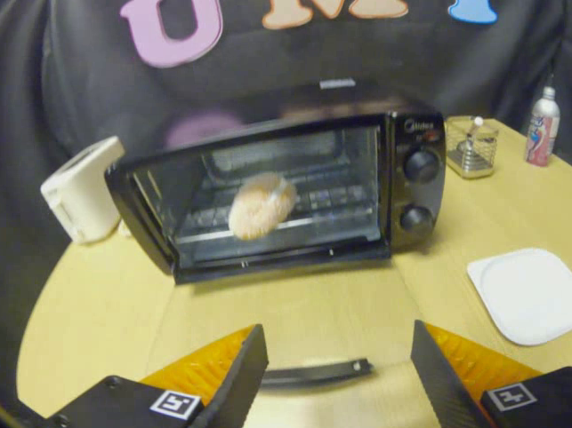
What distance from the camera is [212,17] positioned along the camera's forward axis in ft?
1.738

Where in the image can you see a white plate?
(529,295)

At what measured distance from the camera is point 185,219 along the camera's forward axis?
36.7cm

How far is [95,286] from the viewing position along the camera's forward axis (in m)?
0.386

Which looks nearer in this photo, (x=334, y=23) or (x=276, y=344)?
(x=276, y=344)

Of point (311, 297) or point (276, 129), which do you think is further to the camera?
point (311, 297)

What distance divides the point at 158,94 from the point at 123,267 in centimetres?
53.0

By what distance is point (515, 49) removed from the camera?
0.495 meters

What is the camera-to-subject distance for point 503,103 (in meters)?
0.622

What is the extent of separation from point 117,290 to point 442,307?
16.89 inches

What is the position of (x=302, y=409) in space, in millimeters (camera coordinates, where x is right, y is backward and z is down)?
(4, -196, 192)

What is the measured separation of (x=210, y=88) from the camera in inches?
25.94

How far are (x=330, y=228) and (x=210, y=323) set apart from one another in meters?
0.185

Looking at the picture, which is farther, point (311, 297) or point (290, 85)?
point (290, 85)

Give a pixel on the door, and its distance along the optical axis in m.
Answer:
(289, 237), 0.324 m

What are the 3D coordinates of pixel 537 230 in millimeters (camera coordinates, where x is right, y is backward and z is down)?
(353, -300, 26)

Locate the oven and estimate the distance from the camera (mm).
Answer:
(289,192), 296 mm

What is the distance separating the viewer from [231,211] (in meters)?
0.284

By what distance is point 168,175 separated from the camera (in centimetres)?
34.0

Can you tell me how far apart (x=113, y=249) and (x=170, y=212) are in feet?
0.753

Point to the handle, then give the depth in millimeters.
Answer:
[316, 373], 205 millimeters
